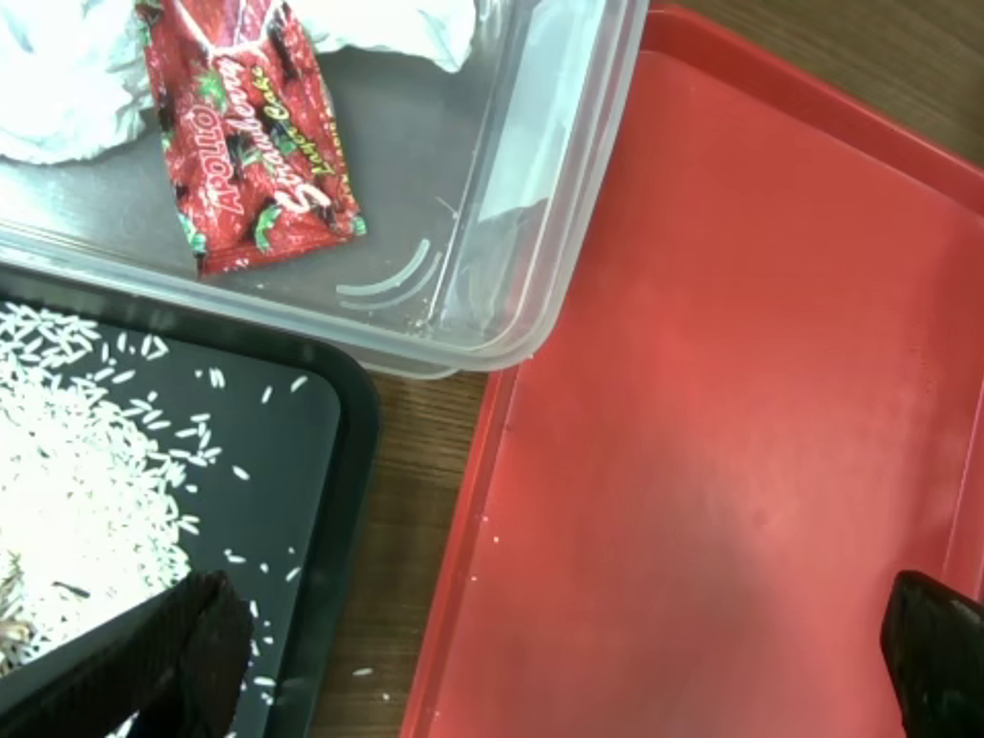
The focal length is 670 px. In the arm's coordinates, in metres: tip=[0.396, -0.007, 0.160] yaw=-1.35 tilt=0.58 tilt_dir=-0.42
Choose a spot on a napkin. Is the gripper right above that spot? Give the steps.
Napkin: at (33, 83)
Going straight down, the gripper lands at: (400, 456)
Offset right in the image: about -0.108 m
Offset up in the image: about 0.114 m
Image right, in the arm's axes = (cos(yaw), sin(yaw)) = (cos(-1.35), sin(-1.35)) = (0.219, -0.976)
Image up, in the arm's axes = (-sin(yaw), cos(yaw)) = (0.976, 0.219)
Move = offset right * image right + offset up * image up = -0.108 * (0.219, -0.976) + 0.114 * (0.976, 0.219) = (0.088, 0.130) m
Target = tip + move = (0.396, -0.007) + (0.088, 0.130) = (0.484, 0.123) m
Length of the move = sqrt(0.088^2 + 0.130^2) = 0.157 m
Lined up (within 0.02 m)? 0.157 >= 0.02, so no
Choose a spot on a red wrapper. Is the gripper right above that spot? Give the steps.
Red wrapper: at (247, 134)
Going straight down, the gripper lands at: (400, 456)
Offset right in the image: about -0.052 m
Offset up in the image: about 0.109 m
Image right, in the arm's axes = (cos(yaw), sin(yaw)) = (cos(-1.35), sin(-1.35)) = (0.219, -0.976)
Image up, in the arm's axes = (-sin(yaw), cos(yaw)) = (0.976, 0.219)
Move = offset right * image right + offset up * image up = -0.052 * (0.219, -0.976) + 0.109 * (0.976, 0.219) = (0.095, 0.075) m
Target = tip + move = (0.396, -0.007) + (0.095, 0.075) = (0.491, 0.068) m
Length of the move = sqrt(0.095^2 + 0.075^2) = 0.121 m
Lined up (within 0.02 m)? 0.121 >= 0.02, so no
